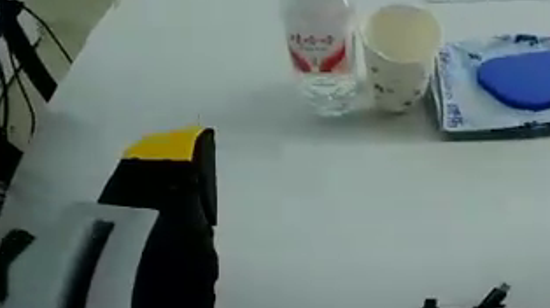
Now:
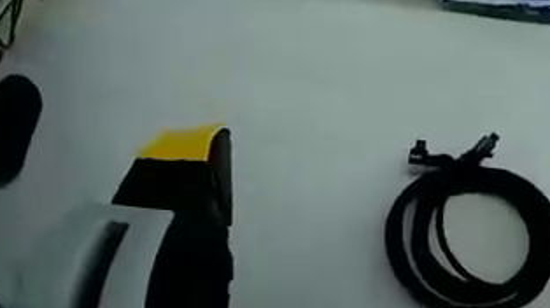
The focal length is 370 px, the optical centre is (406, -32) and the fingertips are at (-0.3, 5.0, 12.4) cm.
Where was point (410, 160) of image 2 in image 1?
out of view
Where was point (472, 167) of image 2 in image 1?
out of view
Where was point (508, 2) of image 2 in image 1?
[515, 122]
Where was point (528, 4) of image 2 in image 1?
[536, 121]
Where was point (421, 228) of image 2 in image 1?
out of view
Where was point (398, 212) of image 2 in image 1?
out of view
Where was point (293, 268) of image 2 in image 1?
out of view
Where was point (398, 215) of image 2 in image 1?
out of view
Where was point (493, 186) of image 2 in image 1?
out of view
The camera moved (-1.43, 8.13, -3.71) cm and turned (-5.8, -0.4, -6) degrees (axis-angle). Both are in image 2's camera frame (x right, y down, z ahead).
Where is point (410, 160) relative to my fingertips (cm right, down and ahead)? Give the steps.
Match in image 1: out of view, so can't triangulate
Depth by eye ≈ 21.0 cm
Right of the camera ≈ 0.3 cm
Down from the camera ≈ 12.0 cm
From the fingertips = (right, down, depth) - fingertips = (0.3, 12.0, 21.0) - (-0.3, 5.0, 12.4) = (0.6, 7.0, 8.6) cm
Is that point where the fingertips would close? no
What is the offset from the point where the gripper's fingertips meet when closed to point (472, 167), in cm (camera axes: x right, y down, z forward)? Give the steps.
Match in image 1: out of view, so can't triangulate
Depth by eye ≈ 20.9 cm
Right of the camera ≈ 4.2 cm
Down from the camera ≈ 12.7 cm
From the fingertips = (right, down, depth) - fingertips = (4.2, 12.7, 20.9) - (-0.3, 5.0, 12.4) = (4.5, 7.7, 8.5) cm
Is that point where the fingertips would close? no
